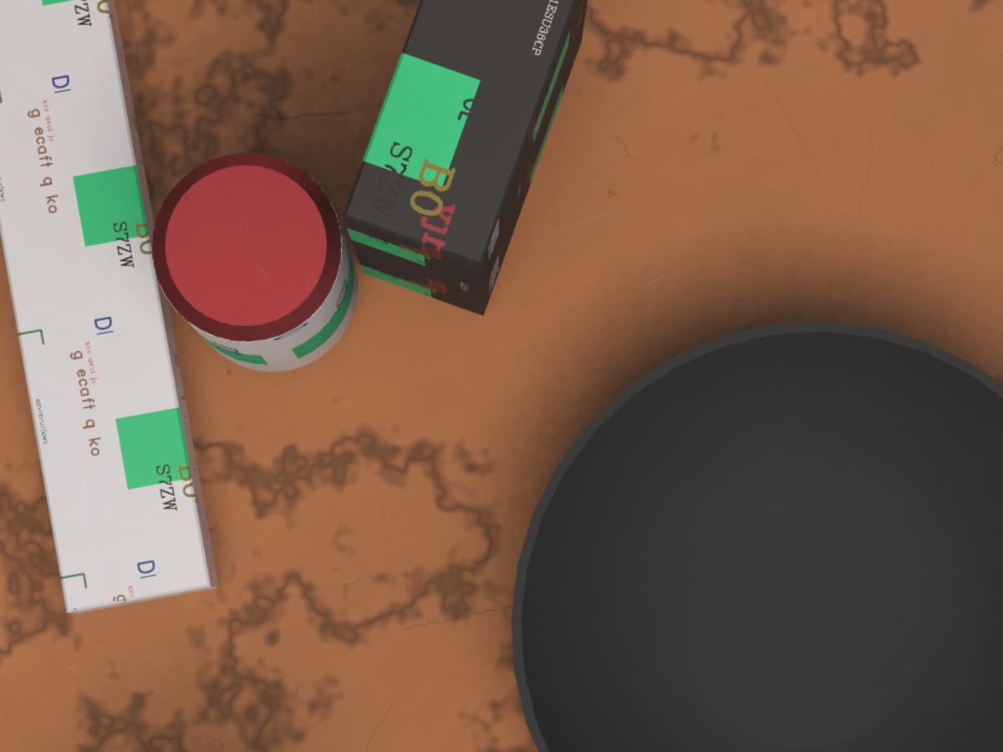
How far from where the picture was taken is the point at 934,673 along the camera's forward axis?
1189mm

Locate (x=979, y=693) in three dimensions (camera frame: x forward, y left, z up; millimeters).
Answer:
(1182, -147, -98)

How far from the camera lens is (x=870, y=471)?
1.190m

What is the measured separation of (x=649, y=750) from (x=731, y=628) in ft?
0.154

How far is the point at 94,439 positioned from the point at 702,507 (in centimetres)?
18.9

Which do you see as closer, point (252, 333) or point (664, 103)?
point (252, 333)

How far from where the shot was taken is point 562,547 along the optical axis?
1159mm

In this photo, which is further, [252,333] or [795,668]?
[795,668]

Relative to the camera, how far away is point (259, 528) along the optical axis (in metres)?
1.197

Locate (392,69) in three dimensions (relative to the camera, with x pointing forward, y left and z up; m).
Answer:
(1.207, 0.034, 0.096)

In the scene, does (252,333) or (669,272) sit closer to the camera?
(252,333)

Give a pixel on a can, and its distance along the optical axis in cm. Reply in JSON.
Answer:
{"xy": [256, 261], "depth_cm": 106.8}

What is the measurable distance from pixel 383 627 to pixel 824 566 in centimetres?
13.8

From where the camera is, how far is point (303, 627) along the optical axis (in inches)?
47.06

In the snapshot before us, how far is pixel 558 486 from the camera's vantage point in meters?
1.139

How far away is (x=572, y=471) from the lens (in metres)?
1.145

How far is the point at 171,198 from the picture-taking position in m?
1.072

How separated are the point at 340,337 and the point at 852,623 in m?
0.182
